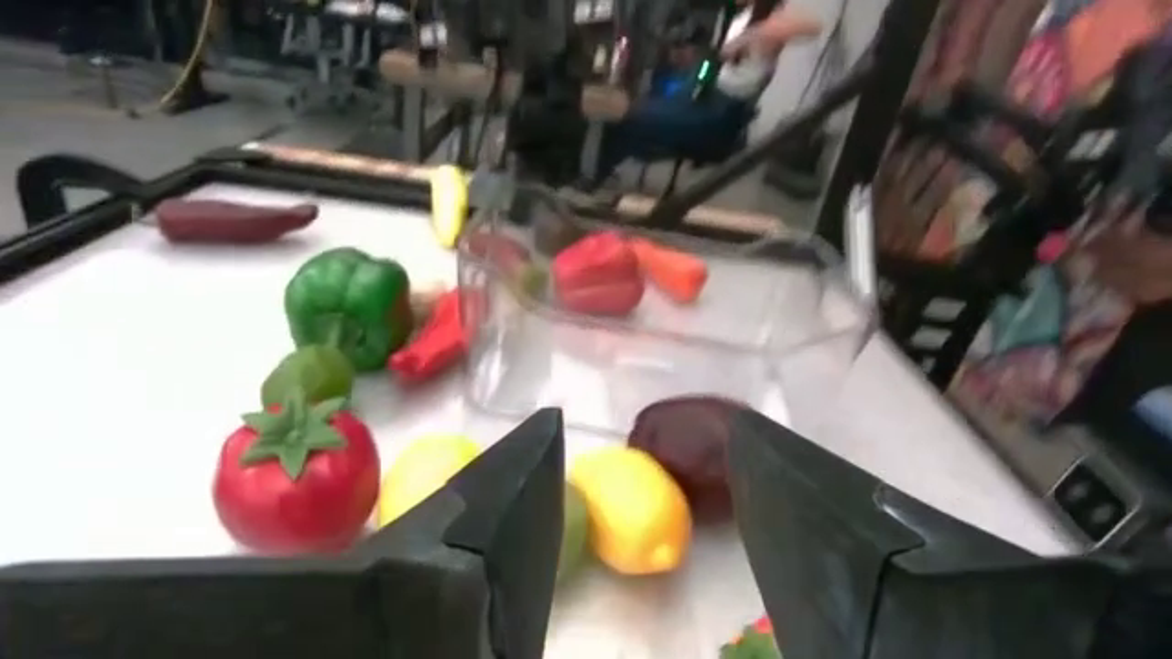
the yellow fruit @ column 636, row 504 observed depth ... 27.2 centimeters.
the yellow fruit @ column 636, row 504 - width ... 4.5 centimeters.
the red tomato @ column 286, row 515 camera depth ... 24.2 centimeters.
